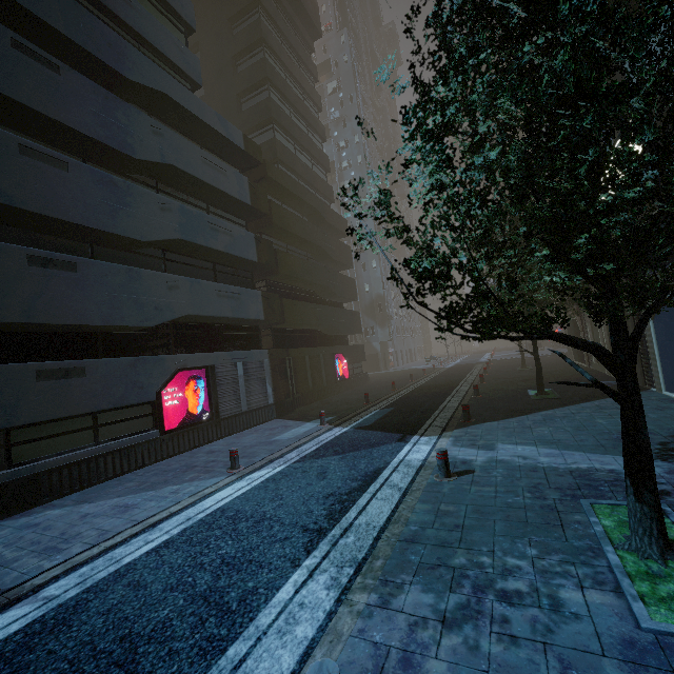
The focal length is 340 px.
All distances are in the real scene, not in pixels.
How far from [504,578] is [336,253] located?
2594 centimetres

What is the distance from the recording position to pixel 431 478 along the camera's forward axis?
6.75 meters

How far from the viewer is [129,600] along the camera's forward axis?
13.9ft

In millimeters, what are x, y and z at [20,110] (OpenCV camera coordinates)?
(-8723, -6256, 9289)

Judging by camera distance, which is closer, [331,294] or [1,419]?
[1,419]

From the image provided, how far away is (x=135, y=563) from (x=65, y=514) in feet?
12.3

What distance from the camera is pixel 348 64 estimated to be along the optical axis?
47.9m

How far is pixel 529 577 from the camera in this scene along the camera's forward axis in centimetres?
368

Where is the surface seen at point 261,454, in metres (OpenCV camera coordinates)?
(-2.31, 3.60, 10.33)

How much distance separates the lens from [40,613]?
4.22 metres

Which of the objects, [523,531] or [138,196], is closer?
[523,531]

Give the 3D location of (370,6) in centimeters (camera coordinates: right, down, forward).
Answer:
(707, -7035, 7181)

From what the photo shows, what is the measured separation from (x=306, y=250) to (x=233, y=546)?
892 inches

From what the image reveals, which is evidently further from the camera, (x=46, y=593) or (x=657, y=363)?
(x=657, y=363)

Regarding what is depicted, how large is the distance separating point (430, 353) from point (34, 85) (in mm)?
75141

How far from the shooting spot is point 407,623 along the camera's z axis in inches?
129

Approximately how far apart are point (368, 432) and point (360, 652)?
866 cm

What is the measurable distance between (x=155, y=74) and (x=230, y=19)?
60.8ft

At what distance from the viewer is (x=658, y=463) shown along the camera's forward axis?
6.08m

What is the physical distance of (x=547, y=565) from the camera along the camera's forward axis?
12.6ft

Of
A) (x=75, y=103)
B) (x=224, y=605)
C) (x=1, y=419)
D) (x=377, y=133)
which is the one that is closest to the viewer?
(x=224, y=605)

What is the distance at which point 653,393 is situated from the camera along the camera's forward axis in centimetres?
1170

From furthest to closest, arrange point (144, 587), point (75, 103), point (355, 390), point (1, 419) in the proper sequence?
1. point (355, 390)
2. point (75, 103)
3. point (1, 419)
4. point (144, 587)
